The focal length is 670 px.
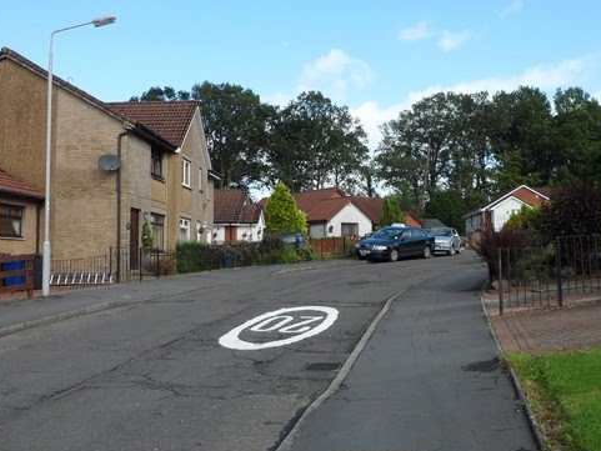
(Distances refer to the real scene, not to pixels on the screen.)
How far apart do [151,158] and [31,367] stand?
1887 cm

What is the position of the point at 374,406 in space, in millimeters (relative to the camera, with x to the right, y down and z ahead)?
(764, 1870, 7014)

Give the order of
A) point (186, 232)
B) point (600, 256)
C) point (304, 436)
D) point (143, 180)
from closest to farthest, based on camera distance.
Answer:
point (304, 436) → point (600, 256) → point (143, 180) → point (186, 232)

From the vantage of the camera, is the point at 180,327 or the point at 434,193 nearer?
the point at 180,327

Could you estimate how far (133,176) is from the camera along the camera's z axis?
25.2 m

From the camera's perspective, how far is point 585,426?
537 cm

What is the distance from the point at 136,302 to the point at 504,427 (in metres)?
11.9

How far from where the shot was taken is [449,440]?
580 centimetres

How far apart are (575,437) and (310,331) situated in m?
7.11

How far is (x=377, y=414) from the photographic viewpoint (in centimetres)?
672

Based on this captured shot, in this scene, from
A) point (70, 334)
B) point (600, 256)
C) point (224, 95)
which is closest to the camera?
point (70, 334)

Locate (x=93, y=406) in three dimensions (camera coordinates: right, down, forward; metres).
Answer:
(-2.24, 1.96, 7.49)

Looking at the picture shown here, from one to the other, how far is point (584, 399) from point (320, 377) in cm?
350

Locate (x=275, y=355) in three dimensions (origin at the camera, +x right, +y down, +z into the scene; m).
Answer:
(-0.37, 1.93, 10.16)

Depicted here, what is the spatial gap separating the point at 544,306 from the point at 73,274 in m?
16.4

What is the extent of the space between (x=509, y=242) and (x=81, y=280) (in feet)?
46.8

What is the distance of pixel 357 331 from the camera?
39.4 feet

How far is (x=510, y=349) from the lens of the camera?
9270 millimetres

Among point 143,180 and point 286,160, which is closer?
point 143,180

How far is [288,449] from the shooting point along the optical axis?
5.76 metres

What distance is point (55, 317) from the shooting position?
13.8 metres

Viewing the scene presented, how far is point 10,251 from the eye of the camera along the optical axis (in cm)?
2317

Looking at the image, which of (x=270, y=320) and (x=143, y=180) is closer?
(x=270, y=320)
